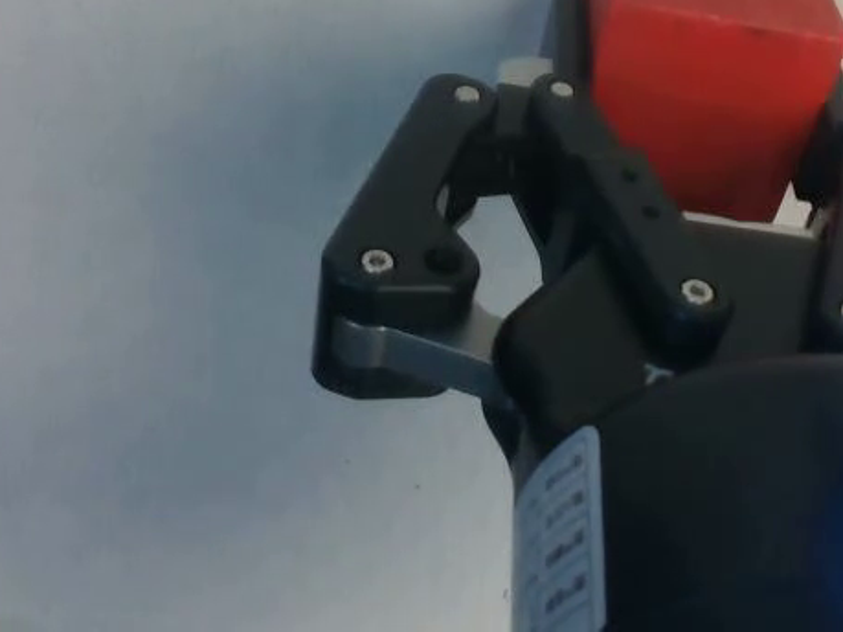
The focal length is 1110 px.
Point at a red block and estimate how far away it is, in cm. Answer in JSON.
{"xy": [720, 35], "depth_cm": 22.2}
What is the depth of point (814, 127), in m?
0.233
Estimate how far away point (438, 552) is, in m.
0.413
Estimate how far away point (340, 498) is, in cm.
39.2
